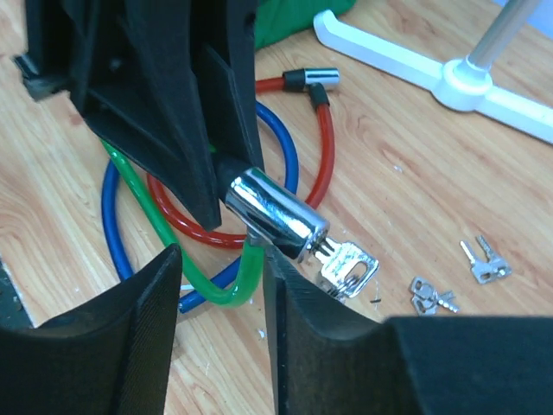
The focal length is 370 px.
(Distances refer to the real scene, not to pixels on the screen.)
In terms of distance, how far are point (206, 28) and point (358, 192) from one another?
0.871 feet

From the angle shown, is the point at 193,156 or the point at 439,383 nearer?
the point at 439,383

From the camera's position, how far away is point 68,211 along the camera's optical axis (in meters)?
0.310

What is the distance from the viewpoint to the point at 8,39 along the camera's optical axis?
0.392 meters

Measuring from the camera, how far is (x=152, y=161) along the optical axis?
164 mm

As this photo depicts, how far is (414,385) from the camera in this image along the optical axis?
3.2 centimetres

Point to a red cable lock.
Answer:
[327, 148]

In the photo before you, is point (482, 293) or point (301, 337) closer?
point (301, 337)

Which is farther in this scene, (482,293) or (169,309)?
(482,293)

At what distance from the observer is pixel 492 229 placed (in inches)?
14.83

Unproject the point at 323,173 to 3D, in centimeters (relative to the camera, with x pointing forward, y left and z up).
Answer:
(35.8, -4.3, 3.2)

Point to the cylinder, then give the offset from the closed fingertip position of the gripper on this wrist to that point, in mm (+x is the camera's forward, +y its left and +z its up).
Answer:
(276, 215), offset (-4, -21, 15)

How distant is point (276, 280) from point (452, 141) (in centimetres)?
38.4

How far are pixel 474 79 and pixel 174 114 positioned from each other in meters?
0.402

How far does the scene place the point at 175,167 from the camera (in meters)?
0.156

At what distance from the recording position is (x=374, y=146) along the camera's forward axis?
40.3 cm

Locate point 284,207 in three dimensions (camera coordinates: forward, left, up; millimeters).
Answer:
(145, -3, 0)

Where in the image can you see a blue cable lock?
(109,217)

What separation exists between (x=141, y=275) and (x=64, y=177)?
10.79 inches

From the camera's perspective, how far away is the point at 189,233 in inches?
12.34
